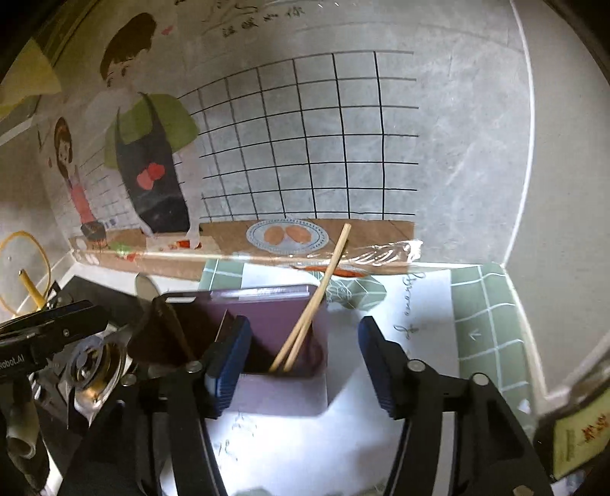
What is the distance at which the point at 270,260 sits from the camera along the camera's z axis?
338mm

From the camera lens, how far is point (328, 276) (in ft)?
0.624

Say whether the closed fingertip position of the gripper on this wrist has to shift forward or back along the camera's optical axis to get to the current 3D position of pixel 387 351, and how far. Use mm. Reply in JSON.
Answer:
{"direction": "back", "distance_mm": 46}

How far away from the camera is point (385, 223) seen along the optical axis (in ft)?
0.863

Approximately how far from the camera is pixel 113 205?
37.9 cm

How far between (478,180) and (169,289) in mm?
528

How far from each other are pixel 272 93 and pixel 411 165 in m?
0.166

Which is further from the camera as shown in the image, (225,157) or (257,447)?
(225,157)

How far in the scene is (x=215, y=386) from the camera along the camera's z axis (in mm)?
68

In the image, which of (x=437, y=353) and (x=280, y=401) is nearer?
(x=280, y=401)

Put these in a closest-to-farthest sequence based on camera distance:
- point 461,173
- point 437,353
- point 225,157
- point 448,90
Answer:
point 448,90 → point 461,173 → point 437,353 → point 225,157

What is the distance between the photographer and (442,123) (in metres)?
0.175

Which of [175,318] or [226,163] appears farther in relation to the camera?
[226,163]

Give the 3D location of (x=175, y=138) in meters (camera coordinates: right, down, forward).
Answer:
(-0.177, -0.167, 0.257)

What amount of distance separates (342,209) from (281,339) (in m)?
0.160

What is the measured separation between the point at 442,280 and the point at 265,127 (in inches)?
10.94

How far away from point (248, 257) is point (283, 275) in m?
0.067

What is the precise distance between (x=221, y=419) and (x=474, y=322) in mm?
312

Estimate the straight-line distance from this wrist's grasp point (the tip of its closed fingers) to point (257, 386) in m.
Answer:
0.068

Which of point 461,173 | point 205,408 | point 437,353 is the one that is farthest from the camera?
point 437,353

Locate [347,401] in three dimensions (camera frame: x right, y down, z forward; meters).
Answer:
(0.045, 0.148, 0.211)

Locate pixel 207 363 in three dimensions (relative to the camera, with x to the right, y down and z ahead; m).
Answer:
(-0.036, 0.039, 0.077)

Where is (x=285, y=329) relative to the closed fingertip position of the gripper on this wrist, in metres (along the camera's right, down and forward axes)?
(-0.019, 0.031, 0.089)

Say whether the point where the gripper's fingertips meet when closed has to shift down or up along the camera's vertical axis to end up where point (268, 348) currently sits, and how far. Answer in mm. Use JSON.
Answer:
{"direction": "down", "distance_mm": 58}

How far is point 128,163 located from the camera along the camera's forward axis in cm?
30.2

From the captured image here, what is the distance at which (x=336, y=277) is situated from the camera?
28.9cm

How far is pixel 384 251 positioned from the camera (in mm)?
282
